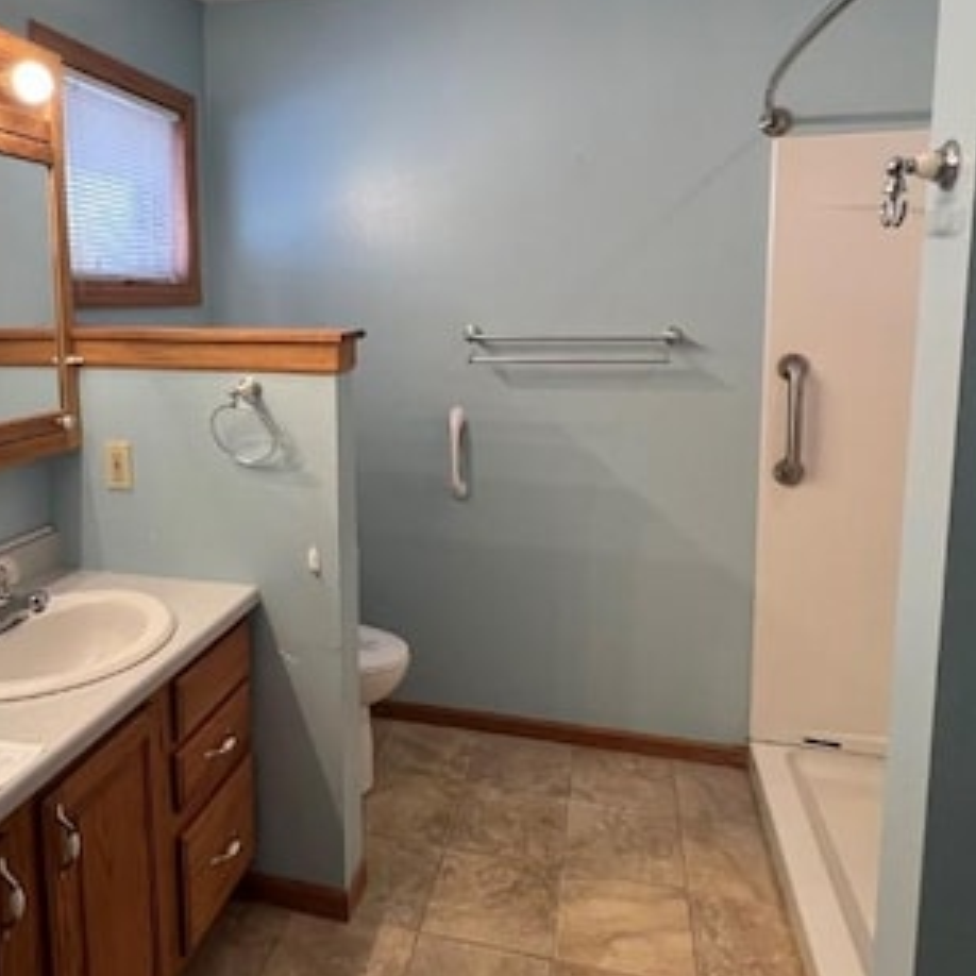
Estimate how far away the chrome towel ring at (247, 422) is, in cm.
182.4
